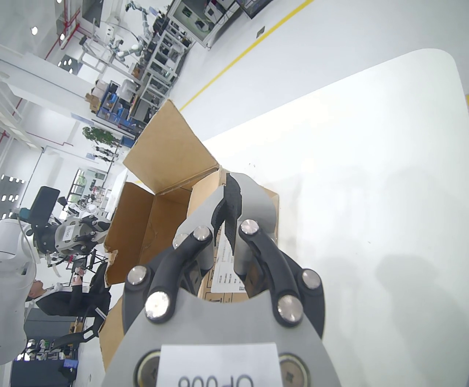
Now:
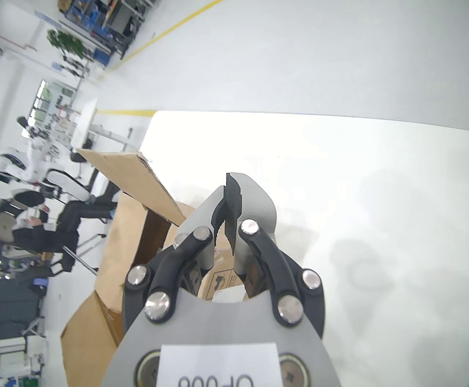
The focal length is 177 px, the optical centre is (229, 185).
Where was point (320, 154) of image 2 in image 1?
[291, 124]
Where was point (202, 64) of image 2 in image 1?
[208, 126]
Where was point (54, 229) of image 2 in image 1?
[87, 291]
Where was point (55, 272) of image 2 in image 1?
[87, 338]
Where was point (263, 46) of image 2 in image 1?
[253, 100]
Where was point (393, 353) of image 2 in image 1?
[392, 225]
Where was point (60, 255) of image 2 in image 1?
[92, 320]
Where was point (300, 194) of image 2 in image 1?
[285, 153]
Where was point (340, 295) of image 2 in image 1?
[332, 203]
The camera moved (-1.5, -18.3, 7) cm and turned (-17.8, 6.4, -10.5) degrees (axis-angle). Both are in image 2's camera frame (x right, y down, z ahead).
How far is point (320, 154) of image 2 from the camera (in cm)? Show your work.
Match in image 1: (291, 124)
Lens distortion: small
With the camera's turn undone = (291, 124) rotated by (17.8, -6.4, 10.5) degrees = (294, 70)
Disparity in y = 70 - 154 = -84 px
Pixels from centre = 70 - 185 = -115 px
Depth = (focal length · move down - pixels from centre · move ahead) / disparity = (177 · (-18.3) - (-115) · 7) / (-84) = (-3239.1 - (-805)) / (-84) = -2434.1 / (-84) = 29.0 cm
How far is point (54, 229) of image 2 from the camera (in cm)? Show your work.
Match in image 1: (87, 291)
Lens distortion: too large to triangulate
Depth by eye ≈ 167.4 cm
